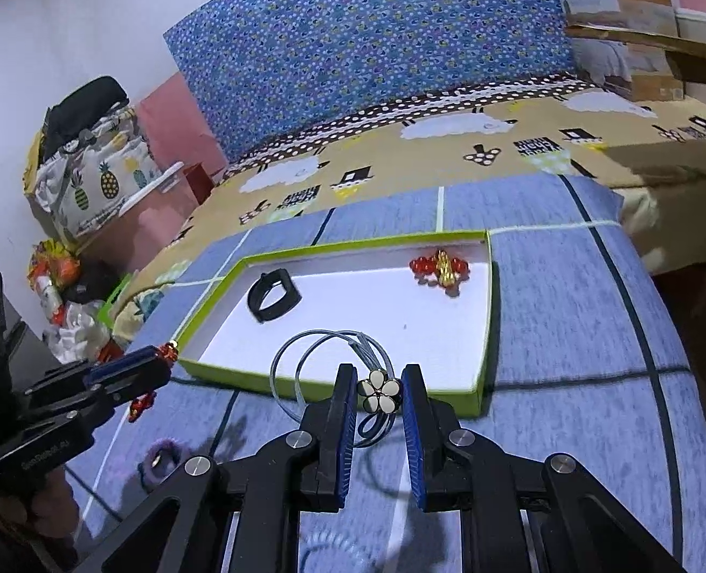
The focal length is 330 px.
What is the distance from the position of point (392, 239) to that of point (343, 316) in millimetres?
83

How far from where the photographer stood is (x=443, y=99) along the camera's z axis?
3.609 ft

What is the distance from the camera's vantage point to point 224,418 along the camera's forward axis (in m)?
0.246

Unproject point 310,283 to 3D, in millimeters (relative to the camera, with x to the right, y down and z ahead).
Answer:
(-44, -3, 344)

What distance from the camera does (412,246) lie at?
0.958 ft

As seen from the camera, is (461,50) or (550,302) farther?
(461,50)

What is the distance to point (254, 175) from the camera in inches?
44.42

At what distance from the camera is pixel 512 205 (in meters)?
0.319

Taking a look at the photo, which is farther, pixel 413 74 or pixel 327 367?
pixel 413 74

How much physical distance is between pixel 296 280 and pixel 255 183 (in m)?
0.795

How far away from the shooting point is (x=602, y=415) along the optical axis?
139mm

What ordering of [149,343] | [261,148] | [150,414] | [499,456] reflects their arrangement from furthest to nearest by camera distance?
1. [261,148]
2. [149,343]
3. [150,414]
4. [499,456]

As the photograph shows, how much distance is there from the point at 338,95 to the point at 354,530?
145.2 cm

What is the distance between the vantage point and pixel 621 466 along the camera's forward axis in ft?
0.369

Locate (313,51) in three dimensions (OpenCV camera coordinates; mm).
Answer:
(-182, -975, 1121)

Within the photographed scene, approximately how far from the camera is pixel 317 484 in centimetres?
6.6

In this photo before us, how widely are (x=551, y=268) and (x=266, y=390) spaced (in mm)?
248

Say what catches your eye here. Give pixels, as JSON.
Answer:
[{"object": "white flower pendant necklace", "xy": [379, 395]}]
